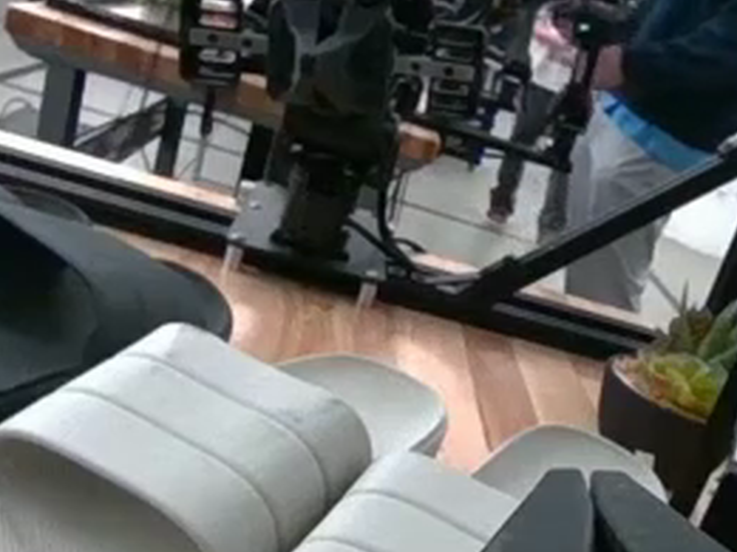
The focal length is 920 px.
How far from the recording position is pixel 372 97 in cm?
62.0

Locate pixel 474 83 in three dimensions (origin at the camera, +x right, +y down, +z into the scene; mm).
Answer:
(66, -116, 566)

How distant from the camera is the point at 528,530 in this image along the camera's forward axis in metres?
0.083

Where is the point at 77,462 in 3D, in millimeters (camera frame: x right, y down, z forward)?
(-79, 52, 266)

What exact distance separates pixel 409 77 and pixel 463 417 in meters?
0.220

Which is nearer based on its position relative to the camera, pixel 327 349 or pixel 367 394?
pixel 367 394

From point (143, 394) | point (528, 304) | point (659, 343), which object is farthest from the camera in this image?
point (528, 304)

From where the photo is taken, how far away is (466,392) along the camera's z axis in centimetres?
62.9

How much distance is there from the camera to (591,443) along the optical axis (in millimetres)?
384

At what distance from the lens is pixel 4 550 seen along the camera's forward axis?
27.2cm

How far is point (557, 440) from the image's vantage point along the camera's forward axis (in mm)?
383

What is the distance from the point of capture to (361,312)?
720 mm

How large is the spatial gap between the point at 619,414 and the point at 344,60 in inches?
11.11

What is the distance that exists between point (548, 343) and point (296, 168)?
0.253 metres

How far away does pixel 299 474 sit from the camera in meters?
0.278

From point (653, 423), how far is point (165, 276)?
1.013 ft

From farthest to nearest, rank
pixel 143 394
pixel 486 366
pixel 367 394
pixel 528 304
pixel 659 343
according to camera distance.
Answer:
pixel 528 304 > pixel 486 366 > pixel 659 343 > pixel 367 394 > pixel 143 394

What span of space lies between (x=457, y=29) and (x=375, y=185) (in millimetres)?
199

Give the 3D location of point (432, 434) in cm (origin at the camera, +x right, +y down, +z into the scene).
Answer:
(2.8, 6.9, 39.4)

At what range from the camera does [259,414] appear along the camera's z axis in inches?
11.37

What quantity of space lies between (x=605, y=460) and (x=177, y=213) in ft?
1.611
